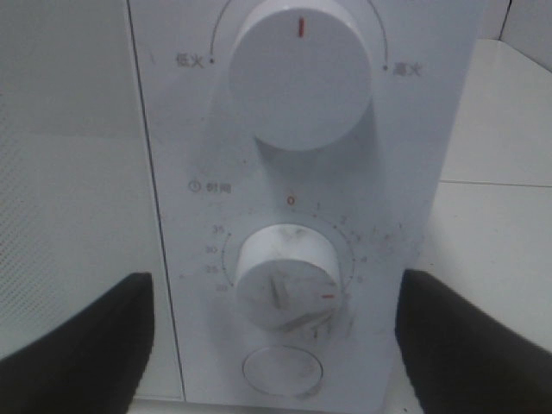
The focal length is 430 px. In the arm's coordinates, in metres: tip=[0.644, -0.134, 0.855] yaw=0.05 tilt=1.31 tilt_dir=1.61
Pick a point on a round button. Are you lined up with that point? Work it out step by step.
Round button: at (288, 371)
Going straight down, the gripper lands: below the picture
Gap right in the picture ≈ 0.011 m
Gap up in the picture ≈ 0.028 m
Picture right, in the arm's axes = (cos(yaw), sin(yaw)) = (cos(0.05), sin(0.05)) = (0.999, 0.050)
Picture up, in the arm's axes = (-sin(yaw), cos(yaw)) = (-0.050, 0.999)
Move = gap right × picture right + gap up × picture up = 0.011 × (0.999, 0.050) + 0.028 × (-0.050, 0.999) = (0.010, 0.029) m
New position = tip + move = (0.644, -0.134) + (0.010, 0.029) = (0.654, -0.105) m
Length of the move = √(0.010² + 0.029²) = 0.031 m
Lined up (within 0.02 m)? 0.031 ≥ 0.02, so no
